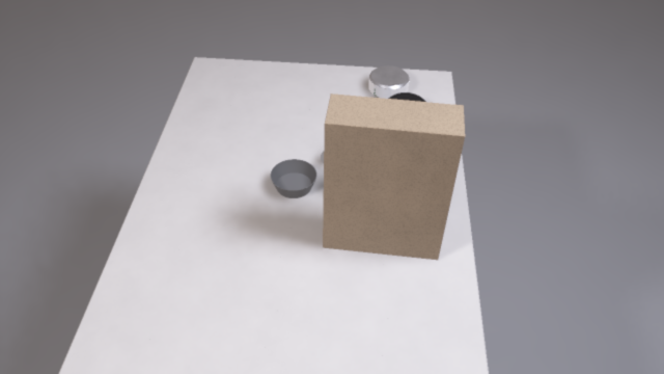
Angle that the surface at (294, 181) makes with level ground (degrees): 0°
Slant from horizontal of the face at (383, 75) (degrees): 0°
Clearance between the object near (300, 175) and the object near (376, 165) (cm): 5.7 cm
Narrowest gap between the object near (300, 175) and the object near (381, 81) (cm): 27.5 cm
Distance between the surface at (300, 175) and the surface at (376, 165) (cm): 28.5 cm
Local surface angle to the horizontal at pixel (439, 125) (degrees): 0°
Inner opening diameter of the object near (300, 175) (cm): 8.0 cm
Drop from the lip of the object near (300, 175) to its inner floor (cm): 2.5 cm
